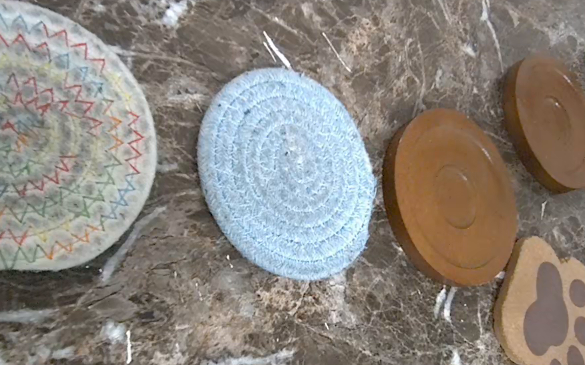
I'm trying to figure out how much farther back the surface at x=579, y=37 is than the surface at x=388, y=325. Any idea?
20.1 centimeters
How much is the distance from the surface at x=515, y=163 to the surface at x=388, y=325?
17.5 centimeters
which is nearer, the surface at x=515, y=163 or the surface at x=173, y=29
The surface at x=173, y=29
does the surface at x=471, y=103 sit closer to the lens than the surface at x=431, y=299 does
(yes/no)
No
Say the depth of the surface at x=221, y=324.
20.2 centimeters
